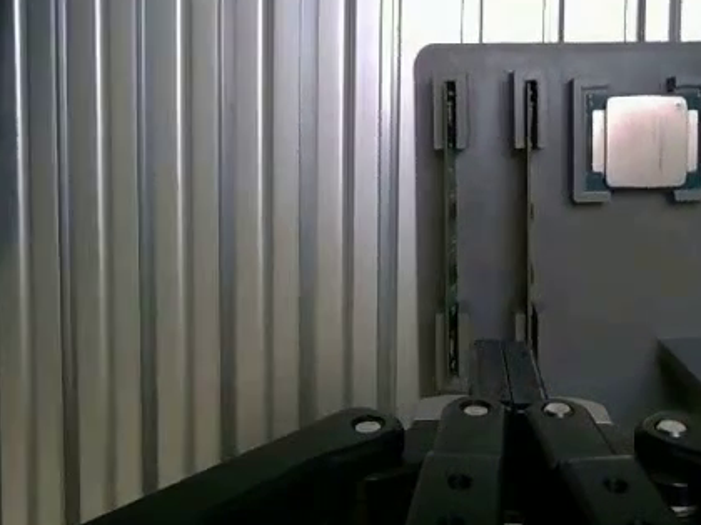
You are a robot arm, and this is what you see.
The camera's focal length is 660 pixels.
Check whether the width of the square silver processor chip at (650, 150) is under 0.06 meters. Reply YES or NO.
YES
